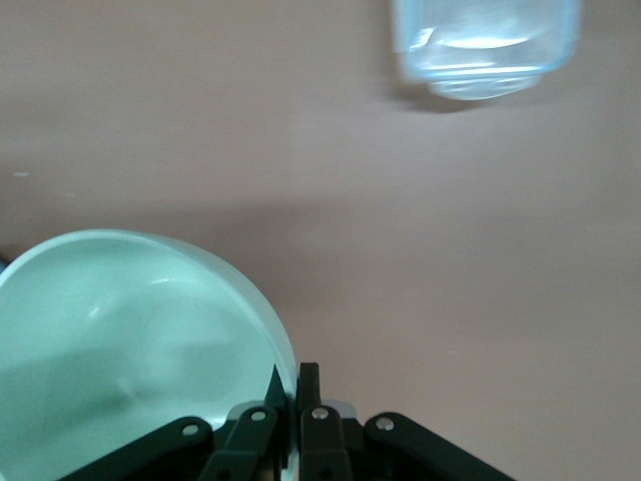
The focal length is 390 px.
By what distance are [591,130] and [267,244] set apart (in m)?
0.349

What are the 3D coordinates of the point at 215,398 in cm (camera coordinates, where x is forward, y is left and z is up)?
(17.9, 5.0, -7.2)

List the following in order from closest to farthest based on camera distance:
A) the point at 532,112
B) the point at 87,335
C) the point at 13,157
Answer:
the point at 87,335 < the point at 532,112 < the point at 13,157

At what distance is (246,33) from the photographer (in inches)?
14.88

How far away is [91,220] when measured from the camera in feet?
1.447

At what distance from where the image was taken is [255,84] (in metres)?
0.388

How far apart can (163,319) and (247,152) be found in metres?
0.262

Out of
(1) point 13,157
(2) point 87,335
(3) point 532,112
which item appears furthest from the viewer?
(1) point 13,157

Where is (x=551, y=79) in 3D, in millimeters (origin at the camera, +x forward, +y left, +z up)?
(374, -223, 158)

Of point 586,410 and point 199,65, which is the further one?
point 586,410

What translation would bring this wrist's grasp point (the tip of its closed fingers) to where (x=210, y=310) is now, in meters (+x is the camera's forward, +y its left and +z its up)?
(0.010, 0.040, 0.029)

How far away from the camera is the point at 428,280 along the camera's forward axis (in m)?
0.426

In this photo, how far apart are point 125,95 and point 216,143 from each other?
107 mm

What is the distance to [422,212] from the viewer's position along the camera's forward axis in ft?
1.353

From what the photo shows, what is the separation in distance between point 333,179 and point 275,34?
0.498 ft

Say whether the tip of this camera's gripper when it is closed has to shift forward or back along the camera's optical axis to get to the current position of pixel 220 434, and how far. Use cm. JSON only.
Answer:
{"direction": "back", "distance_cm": 4.9}

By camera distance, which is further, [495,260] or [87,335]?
[495,260]

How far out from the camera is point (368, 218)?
1.365 ft

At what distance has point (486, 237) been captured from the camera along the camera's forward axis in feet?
1.366

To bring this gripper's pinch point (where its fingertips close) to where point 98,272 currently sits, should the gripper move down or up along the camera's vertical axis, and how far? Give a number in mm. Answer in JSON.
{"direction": "up", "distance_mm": 47}

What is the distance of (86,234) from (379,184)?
0.311m

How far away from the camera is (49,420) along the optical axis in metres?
0.158

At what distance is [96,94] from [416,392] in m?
0.478

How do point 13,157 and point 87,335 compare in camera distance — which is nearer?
point 87,335

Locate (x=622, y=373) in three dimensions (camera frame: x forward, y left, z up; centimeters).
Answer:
(43.8, -34.1, -15.0)

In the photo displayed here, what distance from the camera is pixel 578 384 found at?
17.42 inches

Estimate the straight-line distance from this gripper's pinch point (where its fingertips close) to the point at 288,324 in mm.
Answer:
286
